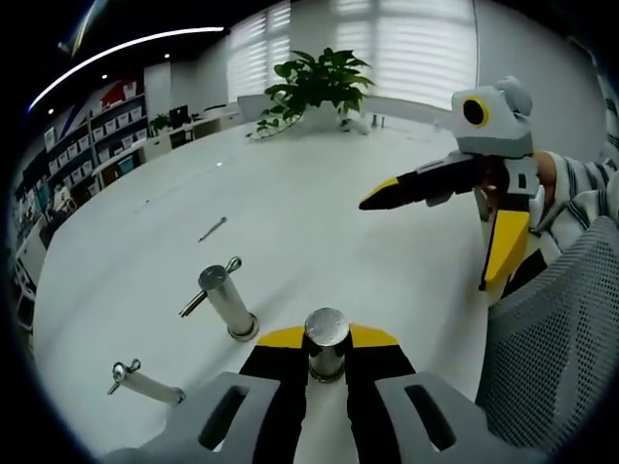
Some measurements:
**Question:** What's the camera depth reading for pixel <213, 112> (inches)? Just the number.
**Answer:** 113.9

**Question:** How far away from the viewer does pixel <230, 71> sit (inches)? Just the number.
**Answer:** 114.0

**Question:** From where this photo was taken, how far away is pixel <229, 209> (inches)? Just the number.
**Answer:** 11.7

